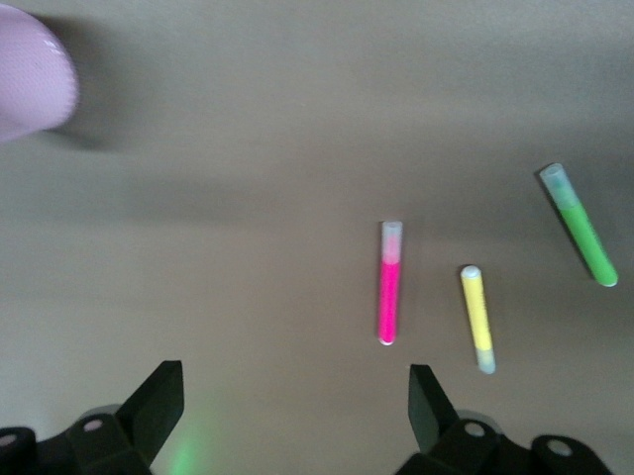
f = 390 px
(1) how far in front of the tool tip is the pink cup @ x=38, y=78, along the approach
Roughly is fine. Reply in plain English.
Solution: The fingertips would draw even with the pink cup @ x=38, y=78 after a forward move of 9cm.
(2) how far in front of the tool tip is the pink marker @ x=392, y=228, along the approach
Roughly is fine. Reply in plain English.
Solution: The fingertips would draw even with the pink marker @ x=392, y=228 after a forward move of 16cm.
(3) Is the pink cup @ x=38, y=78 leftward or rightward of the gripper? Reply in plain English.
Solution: Compared with the jaws, the pink cup @ x=38, y=78 is off to the left.
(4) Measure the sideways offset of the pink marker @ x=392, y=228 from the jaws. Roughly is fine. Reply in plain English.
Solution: The off-center distance of the pink marker @ x=392, y=228 from the gripper centerline is 7cm to the right.
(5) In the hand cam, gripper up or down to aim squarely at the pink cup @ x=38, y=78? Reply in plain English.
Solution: Going by the hand-eye camera, the hand must shift toward the pink cup @ x=38, y=78 up.
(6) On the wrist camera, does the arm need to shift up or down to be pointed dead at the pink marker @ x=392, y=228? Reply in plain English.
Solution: In my own camera frame, to point at the pink marker @ x=392, y=228 I have to go up.
